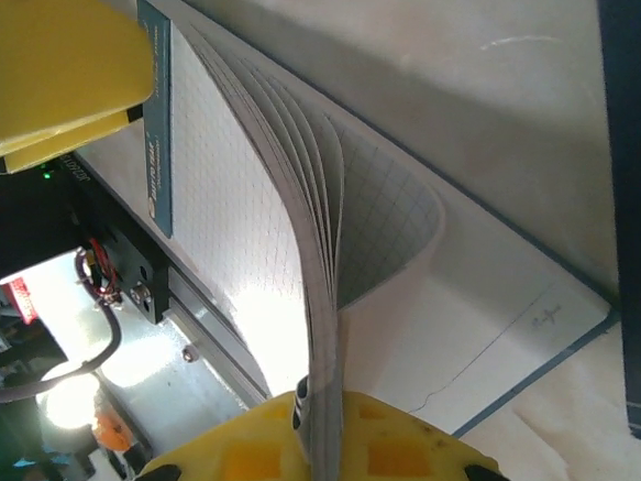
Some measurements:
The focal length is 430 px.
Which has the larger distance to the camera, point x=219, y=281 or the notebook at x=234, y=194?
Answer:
point x=219, y=281
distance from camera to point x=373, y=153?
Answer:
10.5 centimetres
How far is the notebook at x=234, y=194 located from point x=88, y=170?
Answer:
17.3 centimetres
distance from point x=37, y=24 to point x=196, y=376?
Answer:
26.2 centimetres
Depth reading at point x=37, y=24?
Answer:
7.6 centimetres
